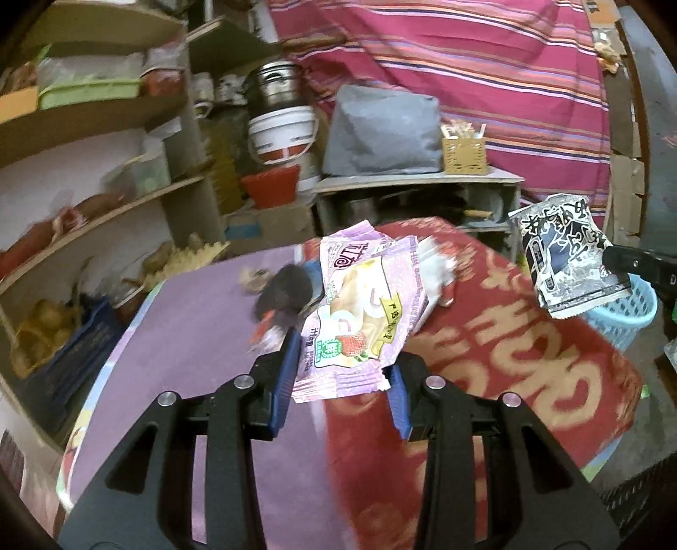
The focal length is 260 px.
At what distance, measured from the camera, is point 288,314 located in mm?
304

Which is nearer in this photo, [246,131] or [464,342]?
[464,342]

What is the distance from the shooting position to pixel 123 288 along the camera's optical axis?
530 millimetres

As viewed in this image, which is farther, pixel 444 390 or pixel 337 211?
pixel 337 211

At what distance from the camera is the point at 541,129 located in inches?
34.05

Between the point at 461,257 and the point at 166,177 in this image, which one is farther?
the point at 166,177

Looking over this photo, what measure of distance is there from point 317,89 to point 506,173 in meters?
0.945

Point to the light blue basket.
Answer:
(626,309)

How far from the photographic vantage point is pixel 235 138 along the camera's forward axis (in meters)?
1.059

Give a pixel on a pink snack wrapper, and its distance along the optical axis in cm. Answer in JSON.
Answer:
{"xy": [365, 313], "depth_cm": 11.9}

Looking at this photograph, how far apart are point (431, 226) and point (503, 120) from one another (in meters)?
0.902

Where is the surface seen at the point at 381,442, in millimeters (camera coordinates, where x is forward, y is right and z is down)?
(177, 35, 142)

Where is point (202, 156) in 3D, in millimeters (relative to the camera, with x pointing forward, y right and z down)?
(752, -470, -386)

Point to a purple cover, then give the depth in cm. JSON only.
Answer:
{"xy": [191, 322], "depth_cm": 37.7}

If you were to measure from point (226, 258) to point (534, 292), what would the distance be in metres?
0.907

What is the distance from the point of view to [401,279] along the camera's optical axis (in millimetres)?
117

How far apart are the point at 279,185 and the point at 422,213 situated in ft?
1.853

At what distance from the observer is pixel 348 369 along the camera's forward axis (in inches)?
4.02

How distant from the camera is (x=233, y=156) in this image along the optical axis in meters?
1.080

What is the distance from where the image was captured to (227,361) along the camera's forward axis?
289mm
